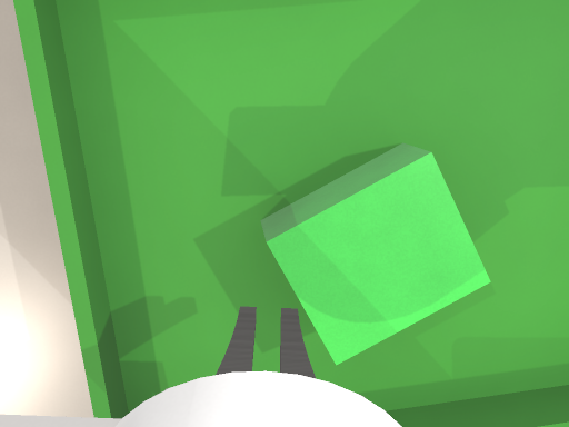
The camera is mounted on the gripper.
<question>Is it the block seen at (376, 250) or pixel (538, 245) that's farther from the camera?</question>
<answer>pixel (538, 245)</answer>
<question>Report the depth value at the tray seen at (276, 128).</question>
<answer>191 millimetres</answer>
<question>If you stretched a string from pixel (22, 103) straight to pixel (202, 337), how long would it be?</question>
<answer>103 millimetres</answer>
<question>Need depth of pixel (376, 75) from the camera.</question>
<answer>190 millimetres</answer>
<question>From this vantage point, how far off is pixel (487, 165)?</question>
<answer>202 millimetres</answer>
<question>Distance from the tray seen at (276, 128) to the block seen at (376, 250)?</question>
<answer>55 millimetres</answer>
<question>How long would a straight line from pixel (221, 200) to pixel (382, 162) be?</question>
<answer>58 millimetres</answer>
